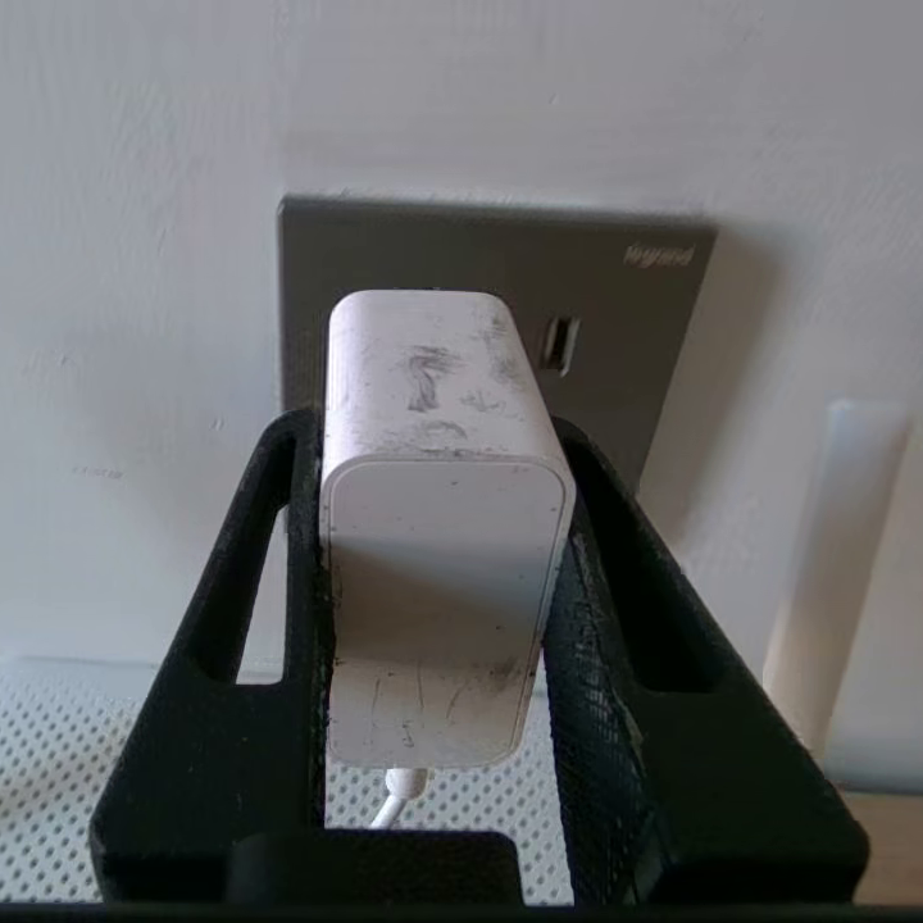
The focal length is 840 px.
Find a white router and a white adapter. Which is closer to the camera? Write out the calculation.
White router: pixel (21, 768), depth ≈ 23.9 cm
White adapter: pixel (445, 512), depth ≈ 9.6 cm
Depths: 9.6 < 23.9
Answer: white adapter
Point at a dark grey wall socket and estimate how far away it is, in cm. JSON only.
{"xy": [636, 321], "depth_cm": 18.1}
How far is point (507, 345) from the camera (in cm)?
11.3
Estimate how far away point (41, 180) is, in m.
0.179
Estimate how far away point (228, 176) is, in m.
0.176
